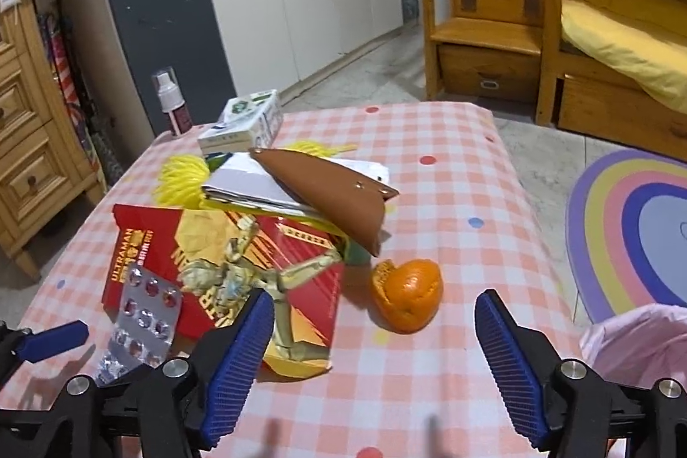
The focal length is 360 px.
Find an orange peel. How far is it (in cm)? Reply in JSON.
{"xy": [409, 294], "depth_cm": 19.1}
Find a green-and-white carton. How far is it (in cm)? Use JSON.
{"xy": [243, 123], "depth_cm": 34.7}
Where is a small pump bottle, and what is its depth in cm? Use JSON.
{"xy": [172, 106], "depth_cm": 41.5}
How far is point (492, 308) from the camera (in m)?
0.099
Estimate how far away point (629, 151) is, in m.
1.025
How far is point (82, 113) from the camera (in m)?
1.027
